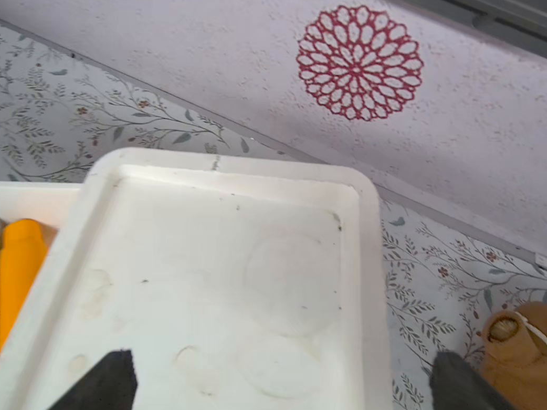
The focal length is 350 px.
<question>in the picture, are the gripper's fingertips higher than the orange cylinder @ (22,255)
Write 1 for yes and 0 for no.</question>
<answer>0</answer>
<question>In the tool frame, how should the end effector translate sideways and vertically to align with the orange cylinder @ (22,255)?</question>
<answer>20.1 centimetres left; 8.4 centimetres down</answer>
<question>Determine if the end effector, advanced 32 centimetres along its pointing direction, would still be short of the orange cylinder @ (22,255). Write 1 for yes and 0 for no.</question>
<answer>0</answer>
